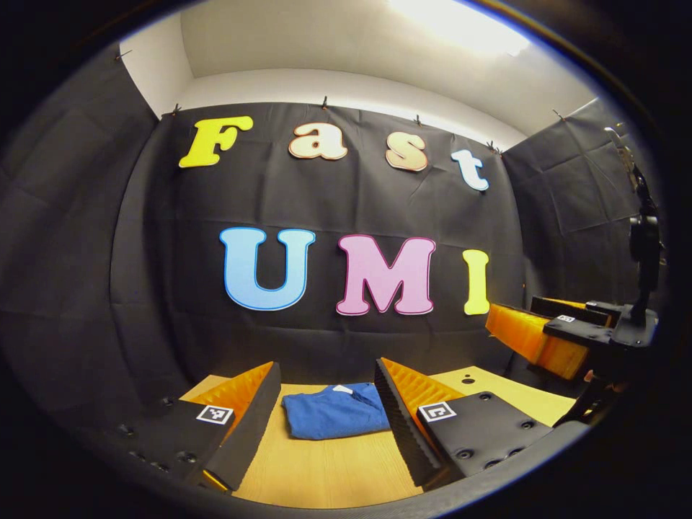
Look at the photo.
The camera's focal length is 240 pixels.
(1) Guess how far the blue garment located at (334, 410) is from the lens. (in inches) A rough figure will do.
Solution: 19in
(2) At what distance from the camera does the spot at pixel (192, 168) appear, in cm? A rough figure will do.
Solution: 71cm
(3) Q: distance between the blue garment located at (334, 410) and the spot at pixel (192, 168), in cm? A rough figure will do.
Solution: 107cm
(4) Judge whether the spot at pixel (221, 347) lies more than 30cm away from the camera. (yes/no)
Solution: Yes
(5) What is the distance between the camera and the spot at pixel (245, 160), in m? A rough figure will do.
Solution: 0.75m
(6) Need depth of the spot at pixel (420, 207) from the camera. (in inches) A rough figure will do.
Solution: 33in
